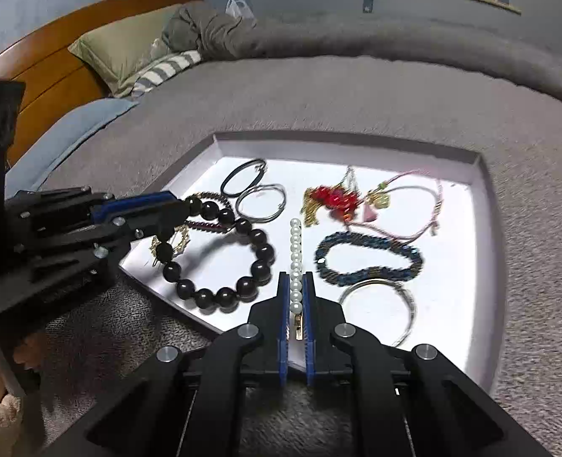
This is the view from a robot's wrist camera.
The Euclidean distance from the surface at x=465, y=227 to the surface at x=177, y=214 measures 20 cm.
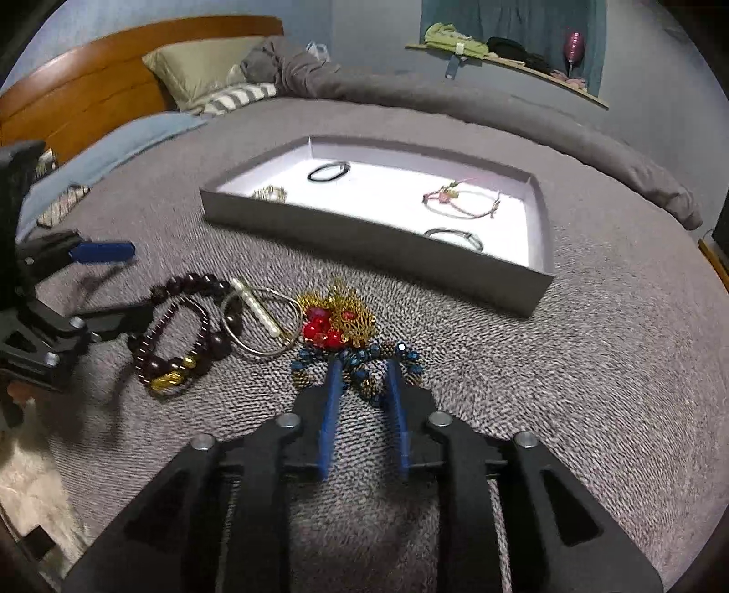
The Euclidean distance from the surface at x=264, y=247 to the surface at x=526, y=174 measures 27 cm.
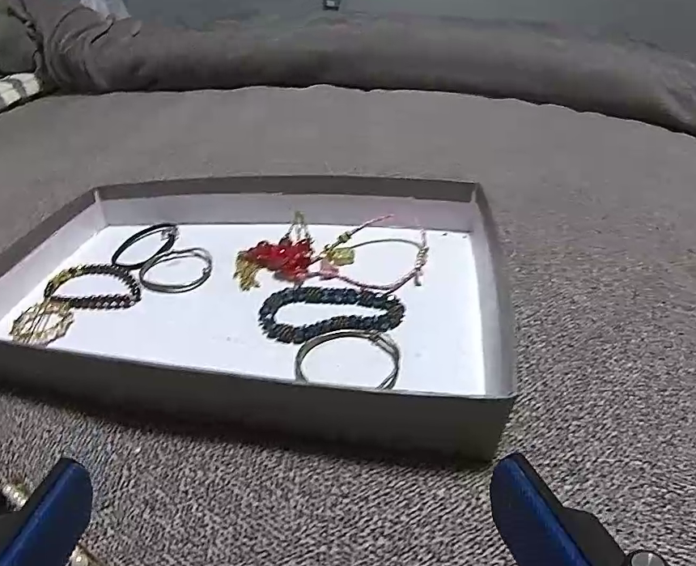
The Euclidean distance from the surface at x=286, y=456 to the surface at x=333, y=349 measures 7 cm.
